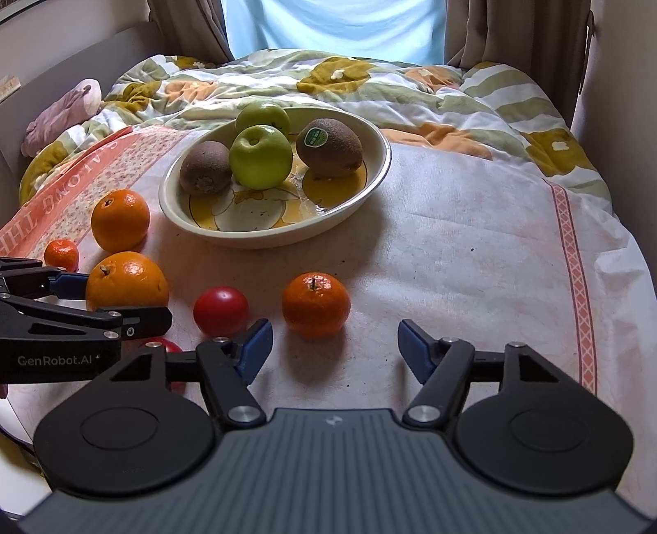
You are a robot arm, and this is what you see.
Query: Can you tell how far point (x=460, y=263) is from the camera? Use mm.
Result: 200 mm.
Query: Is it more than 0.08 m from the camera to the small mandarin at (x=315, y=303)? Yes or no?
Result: Yes.
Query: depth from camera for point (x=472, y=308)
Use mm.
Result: 177 mm.
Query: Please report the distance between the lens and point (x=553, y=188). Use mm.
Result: 238 mm.
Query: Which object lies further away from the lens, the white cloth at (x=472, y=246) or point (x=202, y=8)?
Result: Point (x=202, y=8).
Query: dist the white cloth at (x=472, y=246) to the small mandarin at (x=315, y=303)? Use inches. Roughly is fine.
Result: 5 in.
